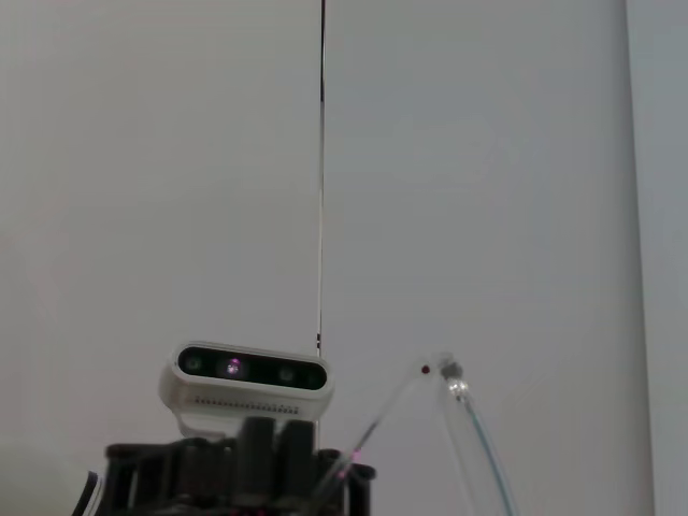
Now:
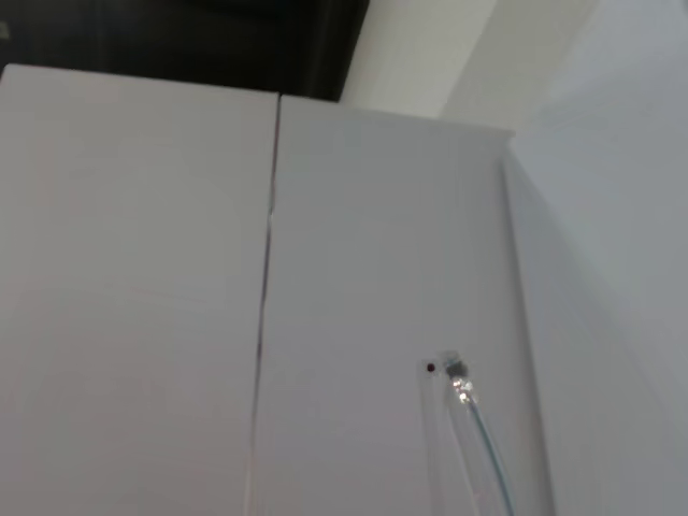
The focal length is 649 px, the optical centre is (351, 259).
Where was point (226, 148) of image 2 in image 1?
out of view
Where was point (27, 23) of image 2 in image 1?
out of view
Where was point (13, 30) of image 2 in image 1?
out of view
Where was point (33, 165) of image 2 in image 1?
out of view
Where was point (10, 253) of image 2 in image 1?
out of view
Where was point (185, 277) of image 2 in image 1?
out of view
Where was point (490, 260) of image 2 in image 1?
out of view
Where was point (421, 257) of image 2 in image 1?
out of view
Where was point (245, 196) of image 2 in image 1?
out of view
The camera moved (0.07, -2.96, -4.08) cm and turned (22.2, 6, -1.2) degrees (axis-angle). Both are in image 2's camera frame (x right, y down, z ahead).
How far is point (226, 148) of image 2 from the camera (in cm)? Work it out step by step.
Same point in image 1: out of view, so can't triangulate
Depth by eye ~ 84.6 cm
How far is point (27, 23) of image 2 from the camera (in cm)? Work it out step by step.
Same point in image 1: out of view, so can't triangulate
Depth by eye ~ 252.1 cm
